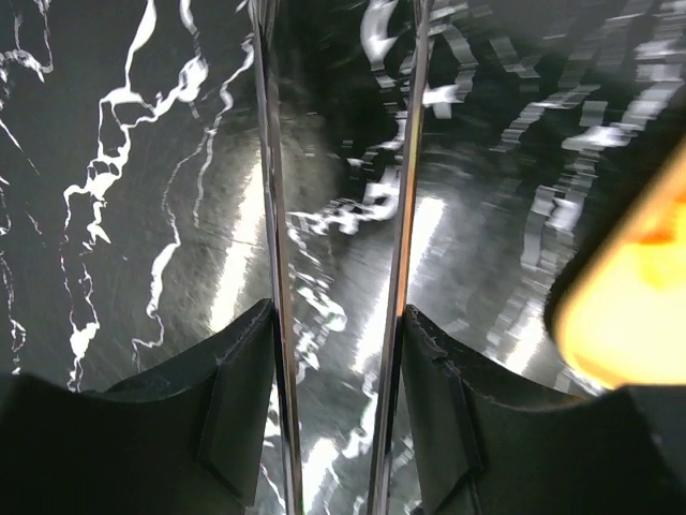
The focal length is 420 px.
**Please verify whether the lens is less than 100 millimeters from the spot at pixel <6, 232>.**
No

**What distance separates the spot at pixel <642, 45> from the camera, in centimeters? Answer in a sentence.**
From where the picture was taken, the spot at pixel <642, 45> is about 18.4 centimeters away.

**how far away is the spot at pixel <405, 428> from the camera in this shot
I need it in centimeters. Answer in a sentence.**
The depth of the spot at pixel <405, 428> is 25.9 centimeters.

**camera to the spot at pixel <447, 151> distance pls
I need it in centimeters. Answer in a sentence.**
The spot at pixel <447, 151> has a depth from the camera of 20.2 centimeters.

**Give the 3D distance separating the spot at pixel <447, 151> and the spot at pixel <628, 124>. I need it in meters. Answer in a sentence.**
In the real scene, the spot at pixel <447, 151> and the spot at pixel <628, 124> are separated by 0.085 meters, point to point.

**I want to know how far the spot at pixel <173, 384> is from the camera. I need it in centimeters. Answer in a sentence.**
The range from the camera to the spot at pixel <173, 384> is 7.8 centimeters.

